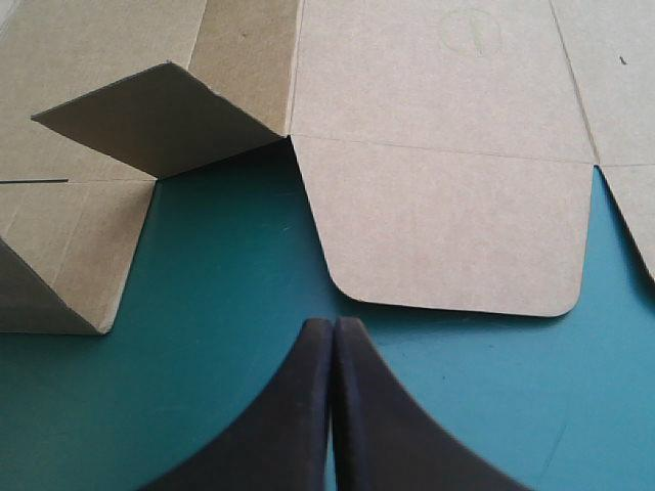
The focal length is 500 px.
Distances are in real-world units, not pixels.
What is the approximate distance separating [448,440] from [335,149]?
0.244 metres

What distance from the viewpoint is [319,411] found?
8.0 centimetres

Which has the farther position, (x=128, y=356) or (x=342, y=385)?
(x=128, y=356)

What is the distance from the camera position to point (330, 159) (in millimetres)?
298

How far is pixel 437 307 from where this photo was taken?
249mm

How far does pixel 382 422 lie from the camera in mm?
76

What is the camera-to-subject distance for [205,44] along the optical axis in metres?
0.392

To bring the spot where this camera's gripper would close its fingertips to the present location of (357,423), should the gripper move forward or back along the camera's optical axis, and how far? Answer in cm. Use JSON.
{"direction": "back", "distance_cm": 4.6}

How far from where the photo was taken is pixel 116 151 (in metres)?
0.291

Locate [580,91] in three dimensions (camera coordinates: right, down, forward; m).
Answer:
(0.161, -0.082, 0.323)

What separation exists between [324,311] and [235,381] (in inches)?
2.23

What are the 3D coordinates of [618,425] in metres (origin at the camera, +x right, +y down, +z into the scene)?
(0.128, 0.089, 0.224)

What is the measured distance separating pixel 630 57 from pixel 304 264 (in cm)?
25.4

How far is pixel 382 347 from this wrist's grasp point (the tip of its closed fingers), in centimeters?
13.8

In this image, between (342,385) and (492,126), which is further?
(492,126)

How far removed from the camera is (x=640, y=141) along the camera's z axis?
11.82 inches

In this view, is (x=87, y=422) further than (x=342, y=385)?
Yes

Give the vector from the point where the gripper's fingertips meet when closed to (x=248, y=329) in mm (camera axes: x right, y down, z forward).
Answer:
(-43, 25, 144)

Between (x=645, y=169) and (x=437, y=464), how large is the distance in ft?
0.945

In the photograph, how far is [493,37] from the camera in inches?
14.05

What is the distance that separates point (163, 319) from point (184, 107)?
0.114 meters

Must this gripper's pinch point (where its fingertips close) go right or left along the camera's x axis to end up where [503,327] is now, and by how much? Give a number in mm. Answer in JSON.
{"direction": "right", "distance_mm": 86}

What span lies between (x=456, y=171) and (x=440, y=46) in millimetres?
113

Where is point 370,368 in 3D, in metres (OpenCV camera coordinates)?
(0.008, 0.027, 0.093)

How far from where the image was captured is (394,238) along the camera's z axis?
27.0 centimetres
